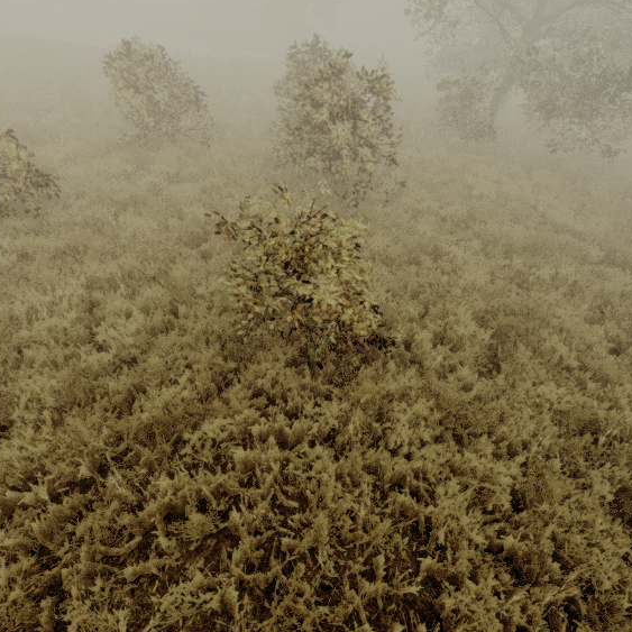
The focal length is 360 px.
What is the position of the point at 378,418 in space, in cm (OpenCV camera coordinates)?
(79, 126, 449)

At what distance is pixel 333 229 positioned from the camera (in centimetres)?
377

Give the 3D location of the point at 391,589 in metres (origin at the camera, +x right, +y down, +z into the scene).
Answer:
(0.64, 2.28, 3.09)

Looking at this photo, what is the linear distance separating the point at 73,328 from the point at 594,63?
1415 centimetres

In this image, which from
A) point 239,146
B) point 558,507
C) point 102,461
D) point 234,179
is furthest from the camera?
point 239,146

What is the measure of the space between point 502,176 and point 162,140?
10.1 meters

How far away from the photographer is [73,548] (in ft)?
9.95

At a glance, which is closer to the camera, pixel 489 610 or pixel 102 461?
pixel 489 610

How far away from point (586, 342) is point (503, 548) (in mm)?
3368

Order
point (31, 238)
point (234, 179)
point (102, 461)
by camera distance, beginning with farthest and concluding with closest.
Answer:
point (234, 179), point (31, 238), point (102, 461)

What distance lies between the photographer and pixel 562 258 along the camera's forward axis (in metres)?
6.87

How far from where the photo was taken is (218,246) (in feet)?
21.6

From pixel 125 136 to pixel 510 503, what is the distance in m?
11.3

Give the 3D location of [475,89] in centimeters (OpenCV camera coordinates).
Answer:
(615, -873, 1312)

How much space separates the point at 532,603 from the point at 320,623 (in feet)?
5.98

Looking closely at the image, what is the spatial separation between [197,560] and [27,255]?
501cm

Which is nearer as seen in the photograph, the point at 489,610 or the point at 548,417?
the point at 489,610

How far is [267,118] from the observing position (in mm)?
13320

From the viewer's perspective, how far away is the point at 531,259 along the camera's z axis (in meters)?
6.64

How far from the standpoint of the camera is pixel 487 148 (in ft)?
42.4

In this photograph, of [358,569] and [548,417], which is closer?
[358,569]

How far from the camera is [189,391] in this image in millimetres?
4192

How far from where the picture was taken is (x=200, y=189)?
27.3ft
